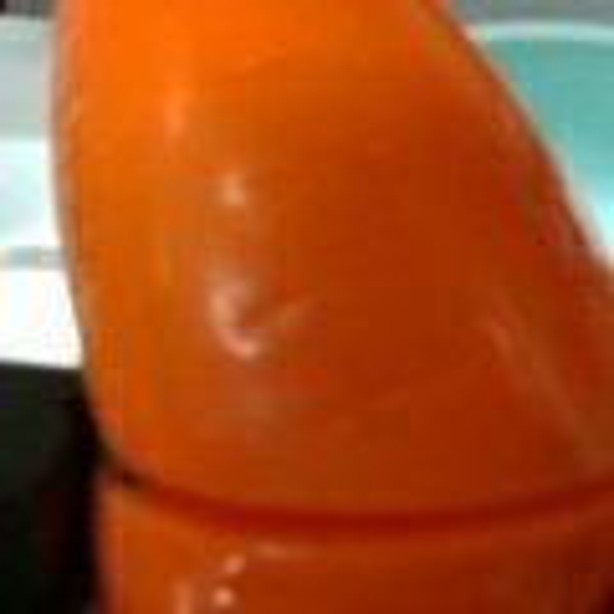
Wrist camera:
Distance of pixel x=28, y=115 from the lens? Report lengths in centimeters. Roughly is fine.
16 centimeters
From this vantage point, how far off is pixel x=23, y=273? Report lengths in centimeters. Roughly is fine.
17 centimeters
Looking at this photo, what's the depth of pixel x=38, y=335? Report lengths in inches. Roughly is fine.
7 inches
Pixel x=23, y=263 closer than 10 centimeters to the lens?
Nope
